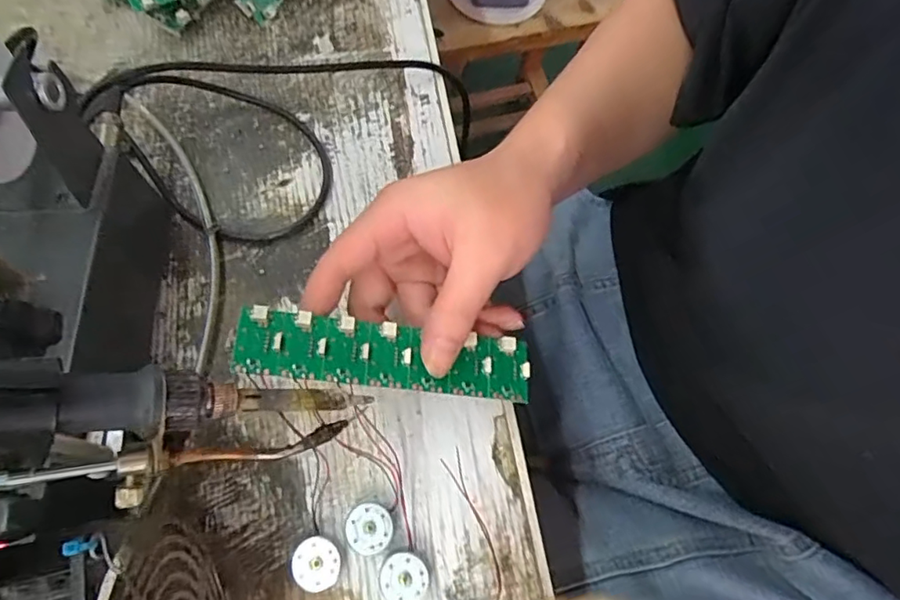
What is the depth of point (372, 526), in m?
0.264
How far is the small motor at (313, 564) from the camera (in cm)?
26.6
